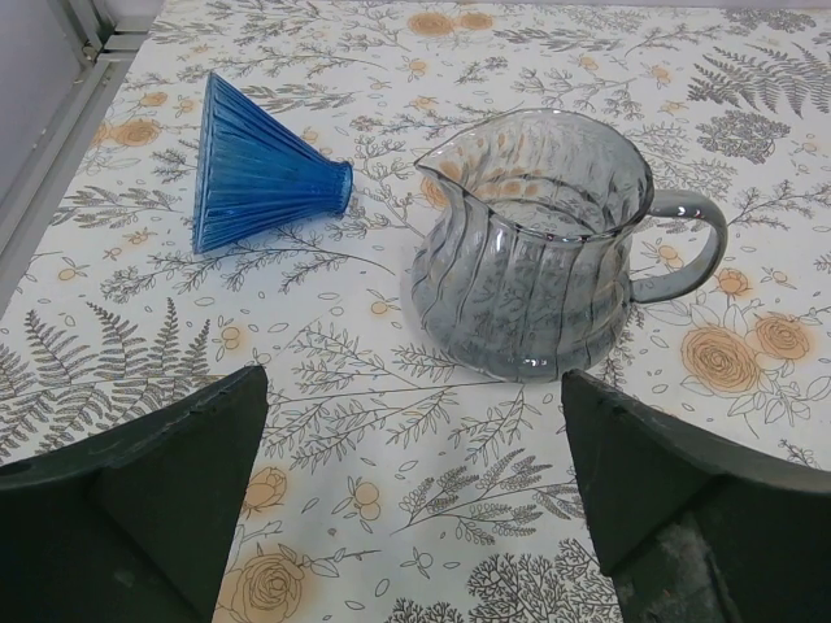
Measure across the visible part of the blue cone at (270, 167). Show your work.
True size ≈ 8.1 cm
Opposite edges: (197, 162), (350, 173)
Size in the image = √((350 - 197)² + (173 - 162)²) = 153 px
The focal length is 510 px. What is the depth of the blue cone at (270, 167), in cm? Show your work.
Depth = focal length · true size / size in the image = 510 · 8.1 / 153 = 27.0 cm
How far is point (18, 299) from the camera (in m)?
0.272
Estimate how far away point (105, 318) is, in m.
0.266
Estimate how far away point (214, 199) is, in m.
0.265
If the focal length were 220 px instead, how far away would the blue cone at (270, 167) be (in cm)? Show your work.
Depth = focal length · true size / size in the image = 220 · 8.1 / 153 = 11.6 cm
